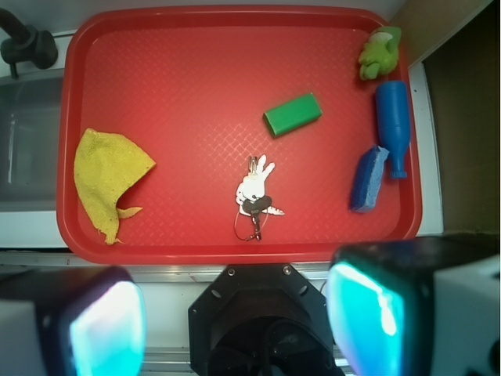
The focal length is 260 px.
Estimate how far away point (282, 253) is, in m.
0.291
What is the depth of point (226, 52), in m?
0.332
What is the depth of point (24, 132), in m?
0.326
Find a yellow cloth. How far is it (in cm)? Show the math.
Position in the image: (106, 176)
Edges: (94, 226), (122, 136)
Apparent span = √((122 - 94)² + (226 - 136)²) = 94 px
Physical span ≈ 11.6 cm
Distance = focal length · physical span / apparent span = 260 · 11.6 / 94 = 32.1 cm
